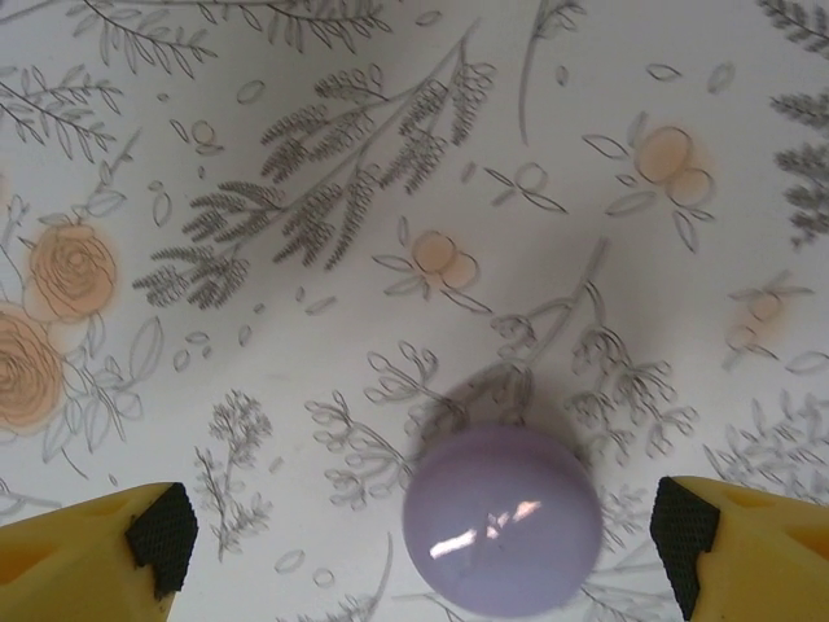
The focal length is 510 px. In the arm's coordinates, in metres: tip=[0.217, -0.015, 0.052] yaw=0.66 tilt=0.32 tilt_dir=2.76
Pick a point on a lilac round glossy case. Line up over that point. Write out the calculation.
Lilac round glossy case: pixel (503, 520)
Spot straight below the gripper: (448, 418)
Error right in the image ≈ 0.014 m
Error up in the image ≈ -0.017 m
Image right, in the arm's axes = (cos(yaw), sin(yaw)) = (cos(0.66), sin(0.66)) = (0.790, 0.613)
Image up, in the arm's axes = (-sin(yaw), cos(yaw)) = (-0.613, 0.790)
Move = error right · image right + error up · image up = 0.014 · (0.790, 0.613) + (-0.017) · (-0.613, 0.790) = (0.021, -0.005) m
Target = tip + move = (0.217, -0.015) + (0.021, -0.005) = (0.238, -0.020) m
Distance to move = √(0.021² + (-0.005)²) = 0.022 m
Lined up to begin with (within 0.02 m)? 0.022 ≥ 0.02, so no
